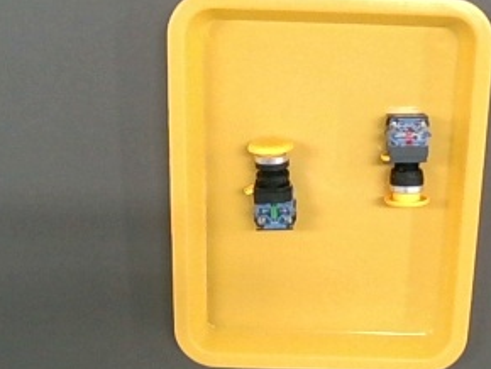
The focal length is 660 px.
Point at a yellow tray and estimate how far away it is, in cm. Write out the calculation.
Pixel: (361, 290)
Edges: (171, 176), (479, 187)
Apparent span = √((479 − 171)² + (187 − 176)²) = 308 px
Actual span ≈ 26.3 cm
Depth = focal length × actual span / apparent span = 660 × 26.3 / 308 = 56.4 cm
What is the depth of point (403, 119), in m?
0.55
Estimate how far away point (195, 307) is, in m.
0.60
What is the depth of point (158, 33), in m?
0.56
